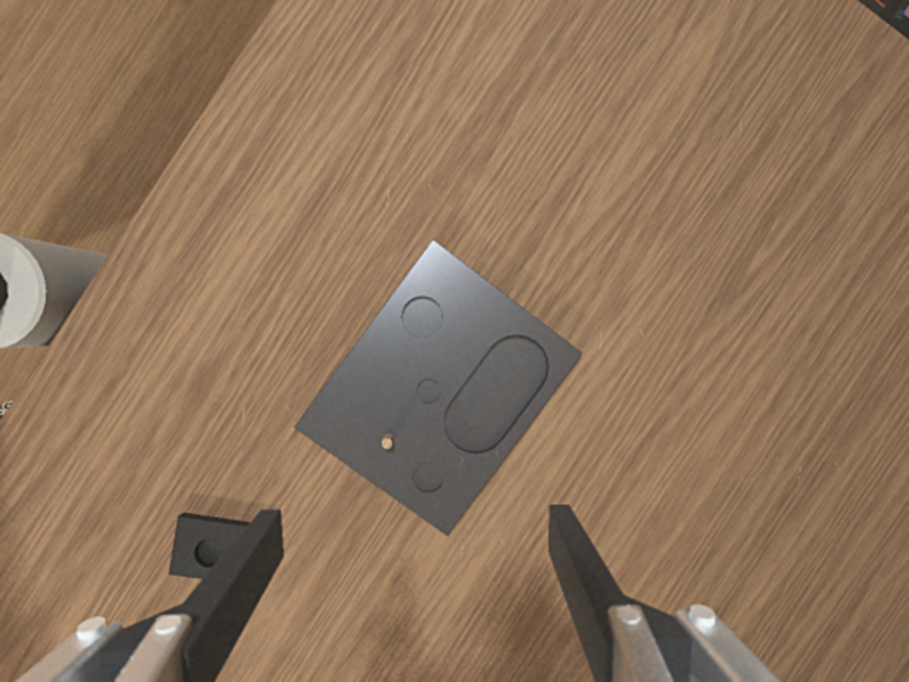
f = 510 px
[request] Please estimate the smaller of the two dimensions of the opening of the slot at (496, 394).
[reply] 5 centimeters.
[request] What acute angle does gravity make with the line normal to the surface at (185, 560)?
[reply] 0 deg.
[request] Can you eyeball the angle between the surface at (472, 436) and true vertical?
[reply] 90 deg.
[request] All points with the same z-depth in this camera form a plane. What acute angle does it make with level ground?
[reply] 4 deg.
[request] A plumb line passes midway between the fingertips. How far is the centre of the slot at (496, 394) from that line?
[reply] 6 centimeters.
